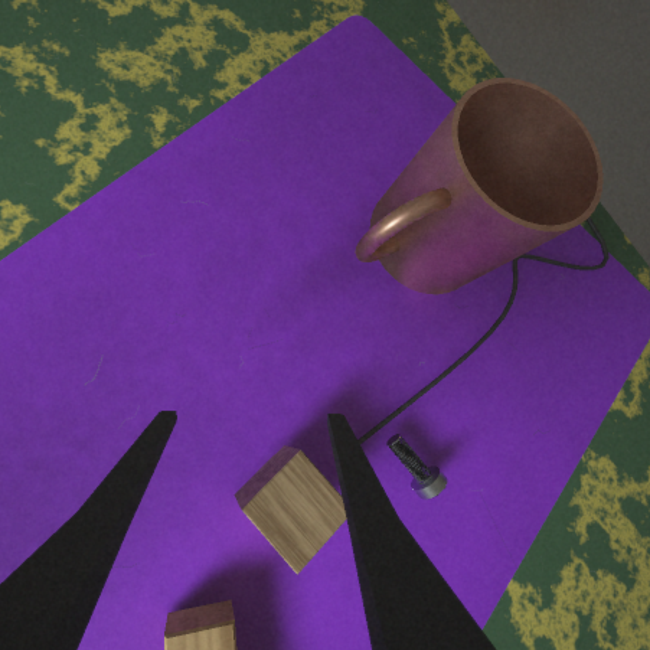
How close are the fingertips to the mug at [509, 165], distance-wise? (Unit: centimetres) 21.4
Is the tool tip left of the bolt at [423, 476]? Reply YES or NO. YES.
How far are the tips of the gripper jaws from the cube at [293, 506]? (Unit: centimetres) 4.8
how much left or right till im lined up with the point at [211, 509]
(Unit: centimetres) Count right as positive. -2.4
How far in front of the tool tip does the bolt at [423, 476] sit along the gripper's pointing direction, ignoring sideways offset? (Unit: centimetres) 3.4
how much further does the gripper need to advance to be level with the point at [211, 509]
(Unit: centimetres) 1.7
